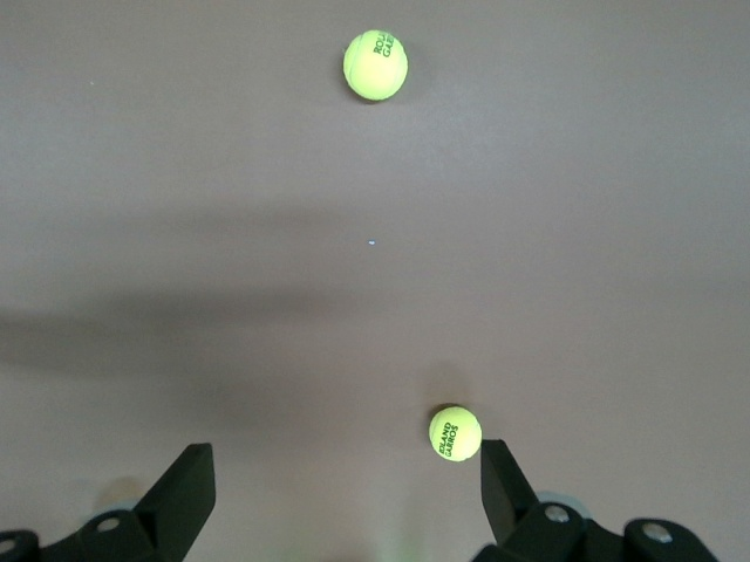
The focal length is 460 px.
| fingertip approach offset of the tennis ball at (376, 64) | 32.7 cm |
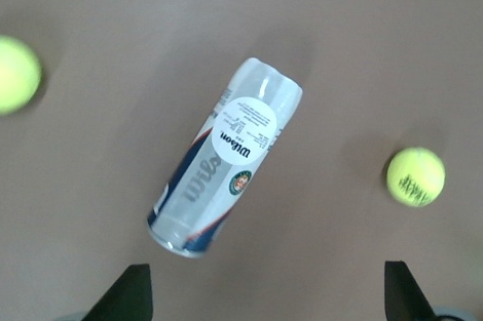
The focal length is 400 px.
| fingertip approach offset of the tennis ball at (1, 67) | 20.1 cm |
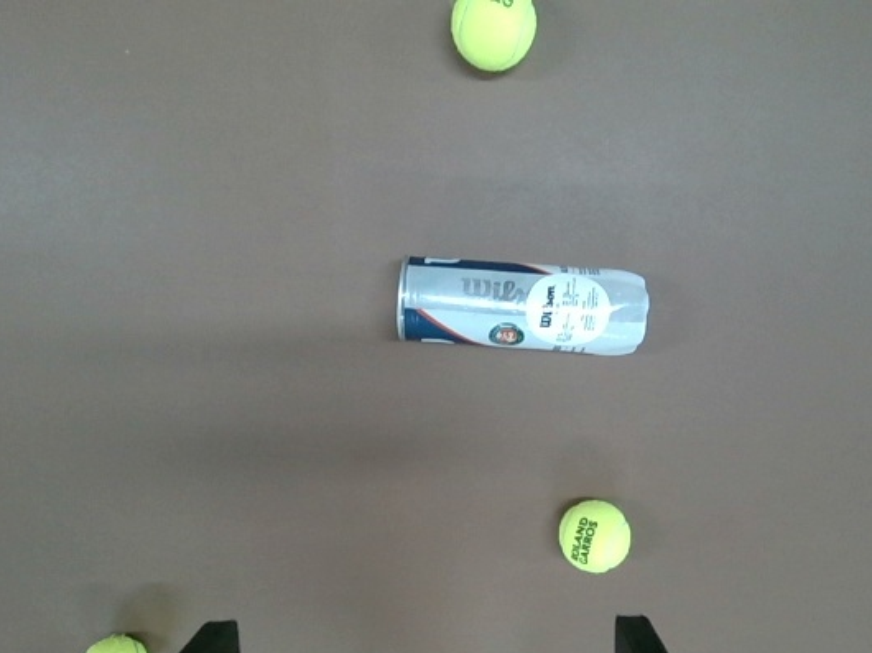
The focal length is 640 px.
| fingertip approach offset of the can at (454, 300) | 38.0 cm |
